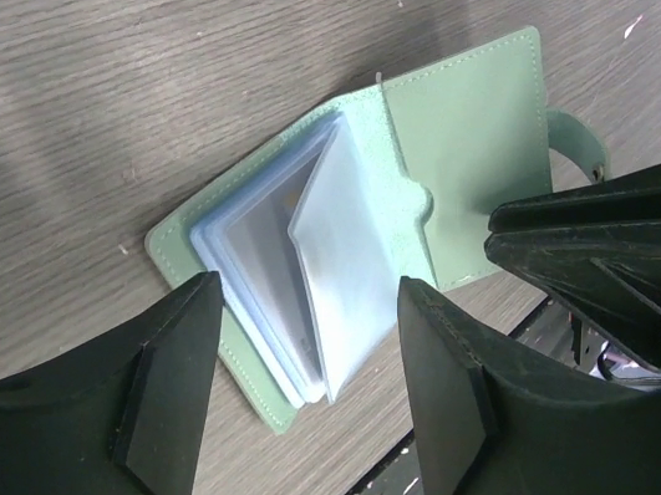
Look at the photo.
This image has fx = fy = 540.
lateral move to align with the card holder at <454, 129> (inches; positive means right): 2.2
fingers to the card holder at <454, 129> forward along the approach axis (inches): 2.8
